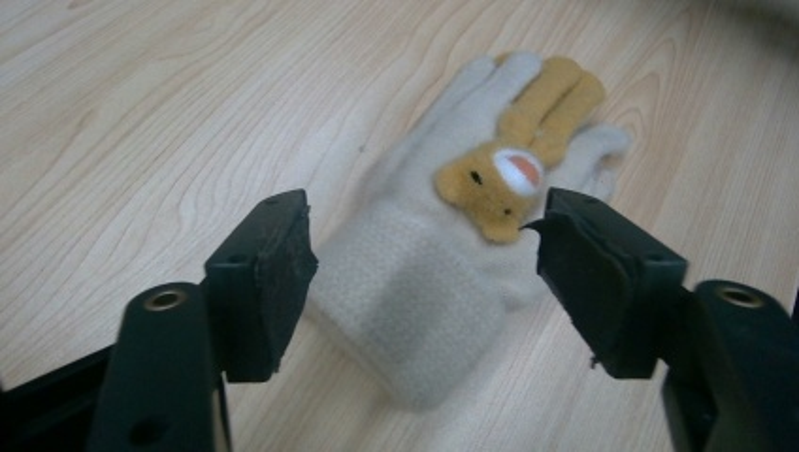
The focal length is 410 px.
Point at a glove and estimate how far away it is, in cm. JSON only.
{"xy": [417, 287], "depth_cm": 14.9}
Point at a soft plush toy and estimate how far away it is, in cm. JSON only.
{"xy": [489, 183], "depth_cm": 15.7}
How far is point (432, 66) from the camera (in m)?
0.24
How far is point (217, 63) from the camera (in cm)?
22.6
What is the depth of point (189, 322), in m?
0.07
